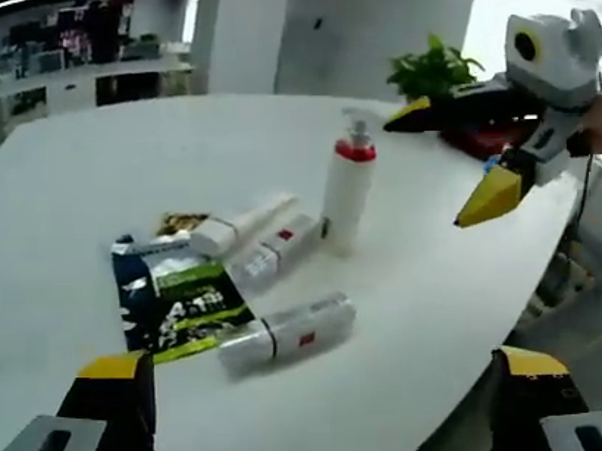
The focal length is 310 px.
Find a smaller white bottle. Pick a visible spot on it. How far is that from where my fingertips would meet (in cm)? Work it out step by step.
Where the fingertips would meet: at (307, 342), depth ≈ 12.4 cm
Smaller white bottle: at (353, 157), depth ≈ 30.8 cm
Ahead = object depth - fingertip depth = 30.8 - 12.4 = 18.4 cm
Right of the fingertips ≈ 4.2 cm
Down from the fingertips ≈ -11.6 cm
Straight-line distance = √(ahead² + right² + down²) = √(18.4² + 4.2² + (-11.6)²) = 22.2 cm
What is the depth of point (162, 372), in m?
0.20
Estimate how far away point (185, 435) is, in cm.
16.2
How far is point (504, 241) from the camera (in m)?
0.47
